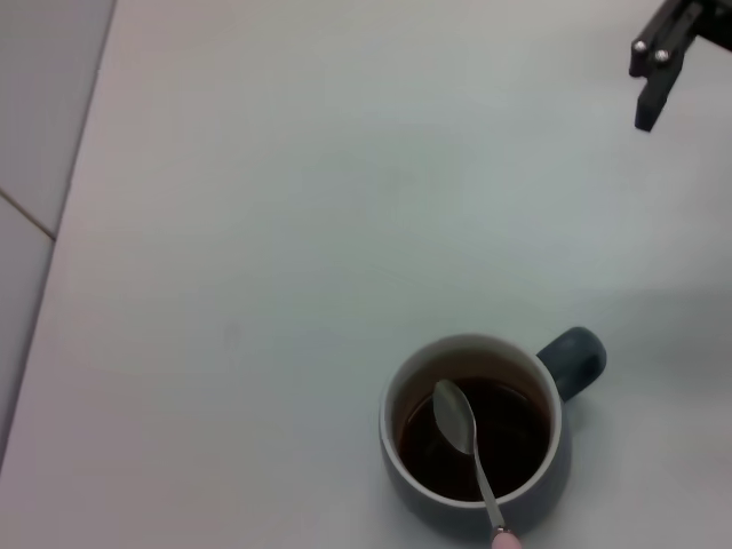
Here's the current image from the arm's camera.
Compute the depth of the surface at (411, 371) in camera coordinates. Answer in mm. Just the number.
330
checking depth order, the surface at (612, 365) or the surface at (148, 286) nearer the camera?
surface at (612, 365)
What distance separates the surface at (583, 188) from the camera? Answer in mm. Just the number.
442
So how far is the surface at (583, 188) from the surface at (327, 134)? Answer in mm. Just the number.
183
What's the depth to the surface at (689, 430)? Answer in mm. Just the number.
363
